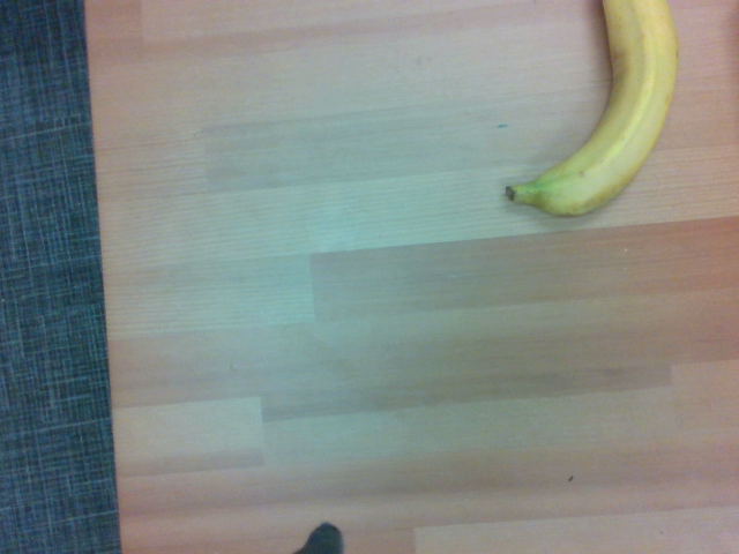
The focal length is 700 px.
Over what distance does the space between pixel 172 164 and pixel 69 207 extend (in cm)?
13.2

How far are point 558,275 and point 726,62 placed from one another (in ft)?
0.531

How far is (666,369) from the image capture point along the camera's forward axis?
41.1 centimetres

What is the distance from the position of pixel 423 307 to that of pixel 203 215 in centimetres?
14.4

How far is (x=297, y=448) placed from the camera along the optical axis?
16.35 inches

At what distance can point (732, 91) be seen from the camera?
0.419 metres

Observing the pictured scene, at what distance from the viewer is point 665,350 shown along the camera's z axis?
1.350ft

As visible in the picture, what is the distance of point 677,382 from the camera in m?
0.410

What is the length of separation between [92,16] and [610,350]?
0.374 metres

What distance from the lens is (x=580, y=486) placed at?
0.409 meters

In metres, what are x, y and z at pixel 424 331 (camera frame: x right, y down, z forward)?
(0.033, 0.032, 0.417)

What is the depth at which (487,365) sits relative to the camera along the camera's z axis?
414mm

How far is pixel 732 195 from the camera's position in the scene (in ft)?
1.364

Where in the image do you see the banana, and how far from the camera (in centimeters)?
[619,128], 39.9 centimeters

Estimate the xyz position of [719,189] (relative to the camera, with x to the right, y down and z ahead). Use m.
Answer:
(0.207, -0.052, 0.416)
